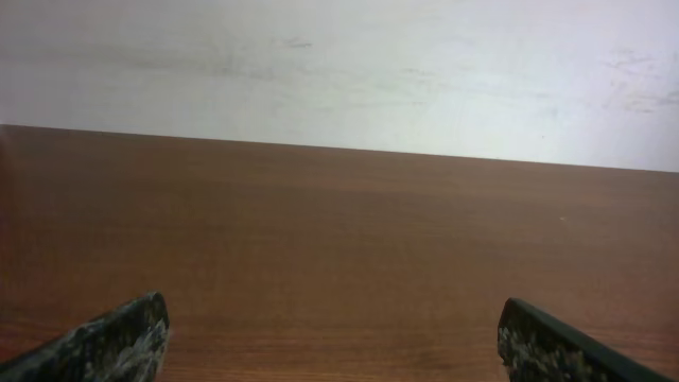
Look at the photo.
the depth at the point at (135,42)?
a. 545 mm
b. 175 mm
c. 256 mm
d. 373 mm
a
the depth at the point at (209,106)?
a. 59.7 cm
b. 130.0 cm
a
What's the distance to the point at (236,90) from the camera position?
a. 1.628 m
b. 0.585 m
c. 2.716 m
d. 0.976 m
b
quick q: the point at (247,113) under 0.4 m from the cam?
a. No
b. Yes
a
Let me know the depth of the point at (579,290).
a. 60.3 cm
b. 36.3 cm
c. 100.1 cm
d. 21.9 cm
b
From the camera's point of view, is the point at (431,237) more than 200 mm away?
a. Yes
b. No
a
